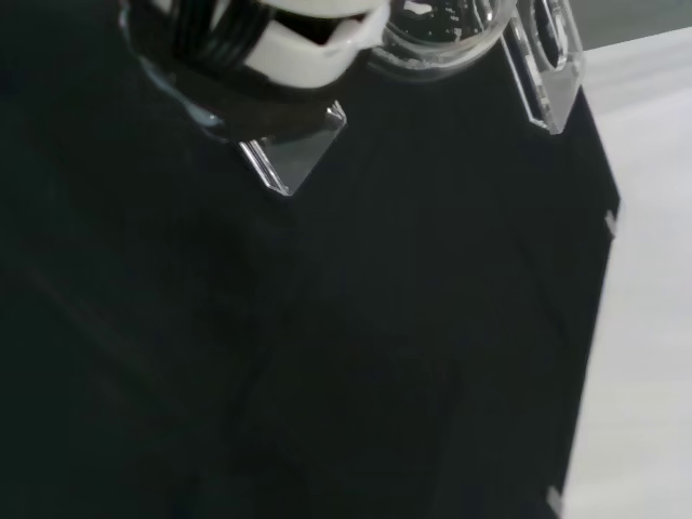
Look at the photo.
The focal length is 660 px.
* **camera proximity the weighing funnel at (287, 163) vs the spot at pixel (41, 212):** The spot at pixel (41, 212)
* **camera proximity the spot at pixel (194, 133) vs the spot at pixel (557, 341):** The spot at pixel (194, 133)
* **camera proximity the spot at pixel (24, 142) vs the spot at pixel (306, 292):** The spot at pixel (24, 142)
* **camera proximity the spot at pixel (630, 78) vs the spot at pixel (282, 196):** The spot at pixel (282, 196)
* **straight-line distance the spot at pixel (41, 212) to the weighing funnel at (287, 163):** 173 mm
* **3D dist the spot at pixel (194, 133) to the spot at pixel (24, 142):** 99 mm
